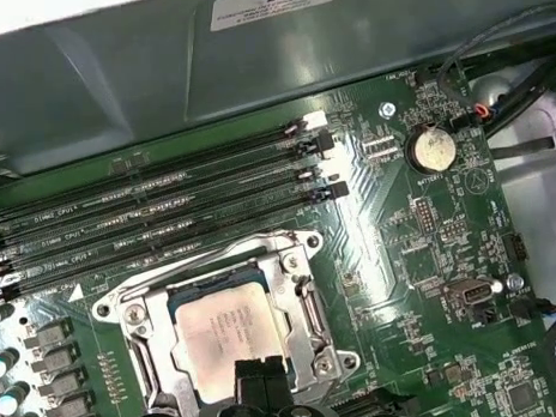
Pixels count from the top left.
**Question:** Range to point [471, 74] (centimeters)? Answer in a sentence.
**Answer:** From the viewpoint of this photo, point [471, 74] is 24.9 centimetres away.

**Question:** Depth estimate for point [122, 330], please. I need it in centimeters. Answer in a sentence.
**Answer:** The depth of point [122, 330] is 19.2 centimetres.

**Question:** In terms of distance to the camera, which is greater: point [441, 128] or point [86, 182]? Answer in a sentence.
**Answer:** Between point [441, 128] and point [86, 182], the greater distance from the camera belongs to point [441, 128].

